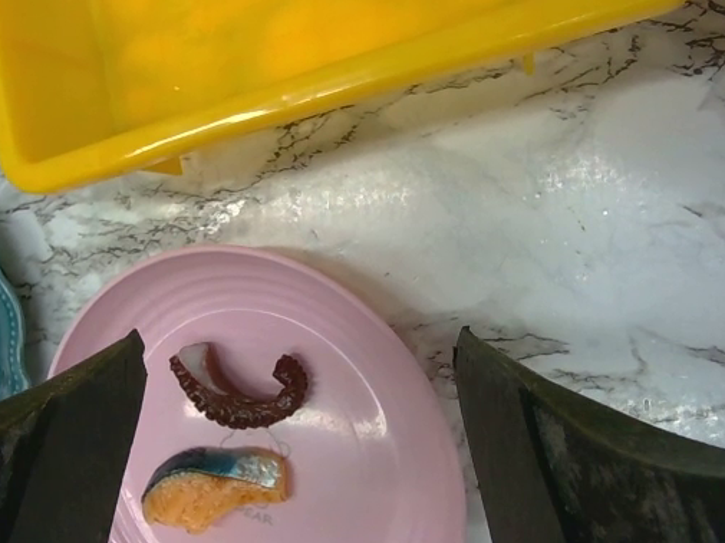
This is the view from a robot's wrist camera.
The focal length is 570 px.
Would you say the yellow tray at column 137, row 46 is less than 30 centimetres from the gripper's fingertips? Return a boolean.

True

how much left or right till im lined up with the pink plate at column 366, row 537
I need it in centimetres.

Close to 2.6 centimetres right.

